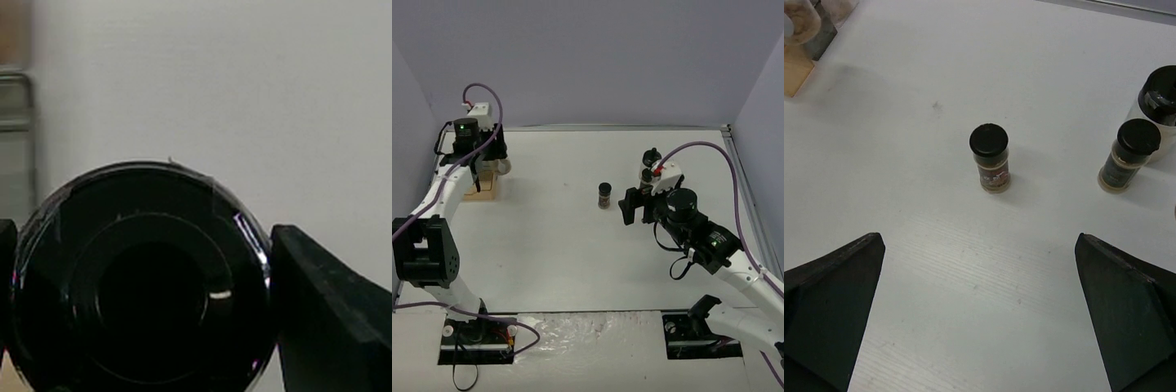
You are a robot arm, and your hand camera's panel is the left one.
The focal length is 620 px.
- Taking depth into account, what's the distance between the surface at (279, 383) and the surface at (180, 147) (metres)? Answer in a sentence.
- A string stretched from the surface at (279, 383) to the surface at (180, 147) would measure 0.135 m.
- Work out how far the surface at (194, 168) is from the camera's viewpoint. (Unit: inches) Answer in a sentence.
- Measured from the camera, the surface at (194, 168) is 13.3 in away.
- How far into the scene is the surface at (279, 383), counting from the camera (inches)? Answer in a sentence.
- Measured from the camera, the surface at (279, 383) is 12.9 in away.
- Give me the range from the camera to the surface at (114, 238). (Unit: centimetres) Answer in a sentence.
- The distance from the camera to the surface at (114, 238) is 12.2 cm.
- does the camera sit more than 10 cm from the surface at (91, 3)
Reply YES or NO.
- YES
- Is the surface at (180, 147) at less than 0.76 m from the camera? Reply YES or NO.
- YES
